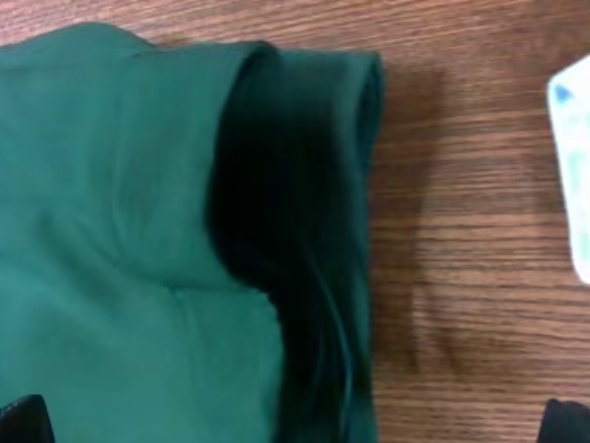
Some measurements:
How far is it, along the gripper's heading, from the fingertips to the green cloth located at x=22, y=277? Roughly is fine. 9 cm
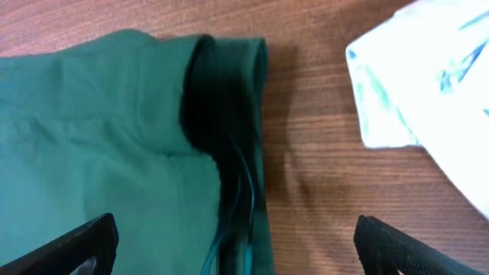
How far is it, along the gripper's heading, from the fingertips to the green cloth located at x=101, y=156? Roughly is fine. 9 cm
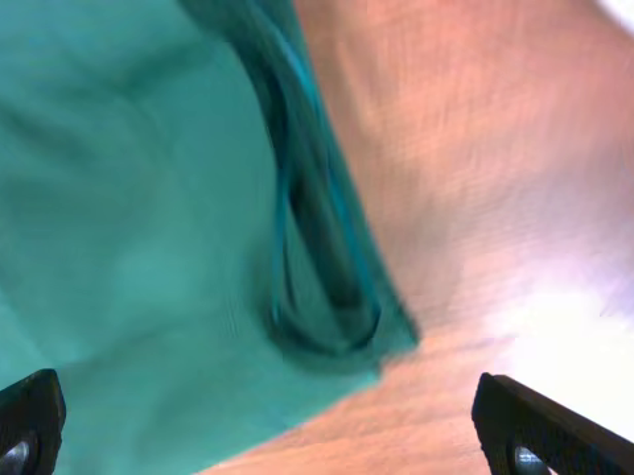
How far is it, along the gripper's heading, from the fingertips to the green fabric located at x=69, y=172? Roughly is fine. 9 cm
